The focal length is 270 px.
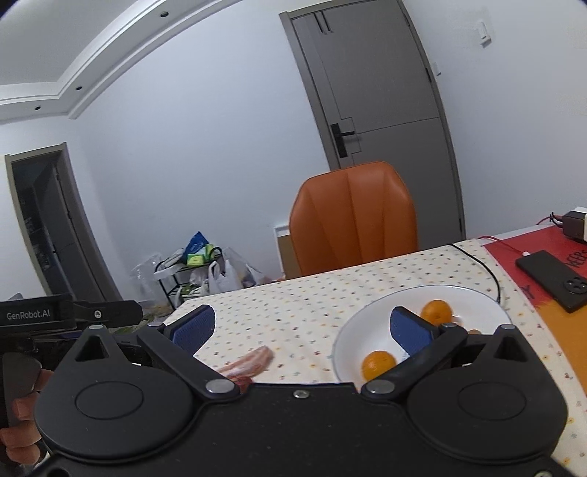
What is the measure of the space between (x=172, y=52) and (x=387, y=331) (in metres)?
2.46

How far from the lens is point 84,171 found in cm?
217.1

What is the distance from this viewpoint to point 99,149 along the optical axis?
206.4cm

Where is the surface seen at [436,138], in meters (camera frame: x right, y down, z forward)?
(0.929, -0.714, 1.629)

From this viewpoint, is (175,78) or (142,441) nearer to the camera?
(142,441)

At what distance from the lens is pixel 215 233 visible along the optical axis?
7.098ft

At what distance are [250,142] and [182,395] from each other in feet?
6.57

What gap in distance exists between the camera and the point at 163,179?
2.08 meters

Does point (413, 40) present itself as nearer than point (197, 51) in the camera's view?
Yes

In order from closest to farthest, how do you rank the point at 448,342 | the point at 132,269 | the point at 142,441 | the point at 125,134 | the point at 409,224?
the point at 142,441 → the point at 448,342 → the point at 409,224 → the point at 125,134 → the point at 132,269

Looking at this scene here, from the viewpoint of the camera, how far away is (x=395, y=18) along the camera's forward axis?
1356 mm

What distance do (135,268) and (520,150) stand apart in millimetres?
3032

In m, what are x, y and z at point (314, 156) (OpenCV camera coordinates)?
(0.092, -0.595, 1.842)

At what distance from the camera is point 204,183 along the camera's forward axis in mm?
2033

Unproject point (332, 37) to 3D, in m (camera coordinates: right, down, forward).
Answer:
(0.218, -1.413, 1.496)

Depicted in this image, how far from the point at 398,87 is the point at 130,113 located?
2.21m

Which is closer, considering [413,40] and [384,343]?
[384,343]

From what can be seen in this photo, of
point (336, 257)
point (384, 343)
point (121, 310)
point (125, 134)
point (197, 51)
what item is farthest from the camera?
point (125, 134)

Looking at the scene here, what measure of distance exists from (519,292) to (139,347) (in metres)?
0.43

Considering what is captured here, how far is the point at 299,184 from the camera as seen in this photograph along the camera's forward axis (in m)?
1.93

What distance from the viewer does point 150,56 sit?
1.70 metres

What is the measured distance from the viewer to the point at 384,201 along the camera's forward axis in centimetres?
95.1

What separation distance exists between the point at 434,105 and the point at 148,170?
7.643 feet
